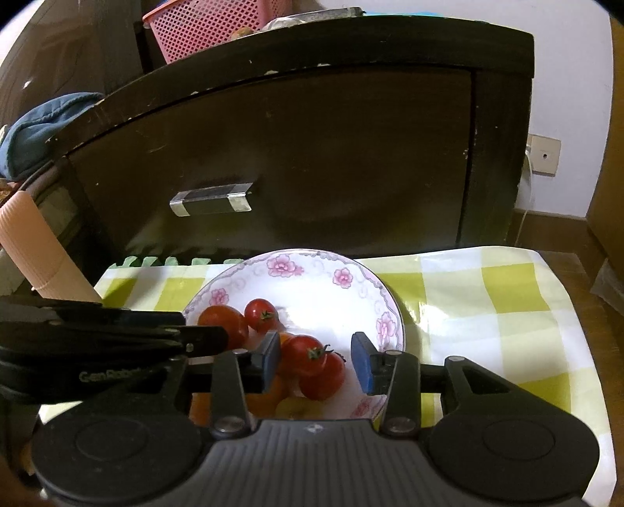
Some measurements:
In this picture, how far from the camera is pixel (x=100, y=314), in centimeters? Tell me briefly.

Pixel (x=100, y=314) sits 15.0 cm from the camera.

is pixel (x=248, y=131) closer than 30 cm to the camera

Yes.

Tell me if pixel (x=132, y=127) is beyond 48 cm from the camera.

No.

How much distance separates the camera from pixel (x=93, y=273), in centimeters? Tell me briefly.

Pixel (x=93, y=273) lies at roughly 37.3 cm from the camera.

depth of pixel (x=418, y=311)
(in centimeters) Tell me briefly.

The depth of pixel (x=418, y=311) is 22.7 cm.

